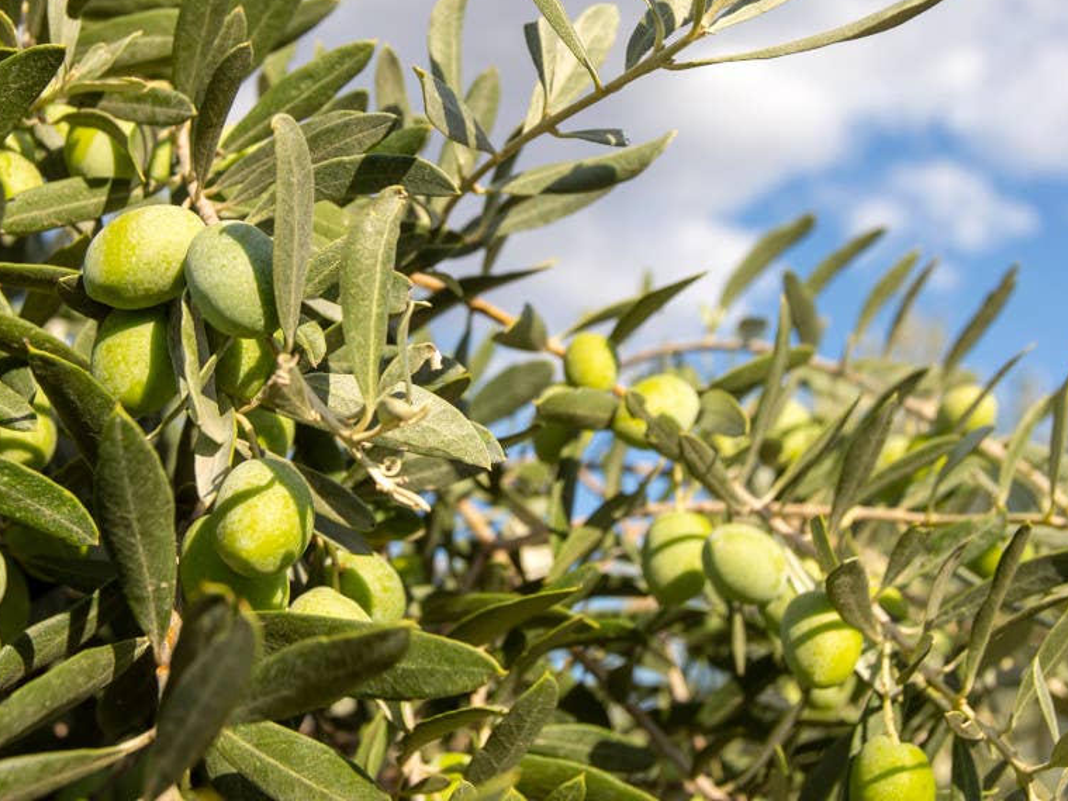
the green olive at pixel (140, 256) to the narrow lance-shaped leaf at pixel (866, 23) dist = 14 cm
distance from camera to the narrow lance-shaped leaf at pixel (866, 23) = 27 cm
